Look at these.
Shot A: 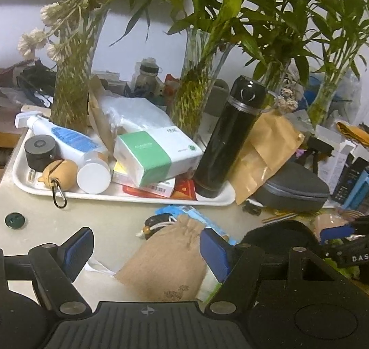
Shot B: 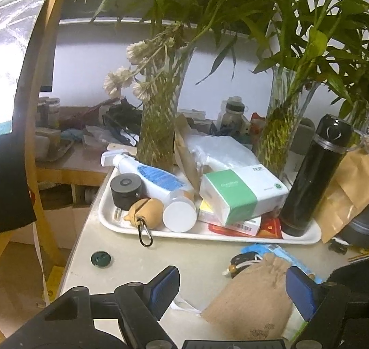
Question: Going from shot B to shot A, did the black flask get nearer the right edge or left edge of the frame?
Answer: left edge

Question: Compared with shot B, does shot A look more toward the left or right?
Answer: right

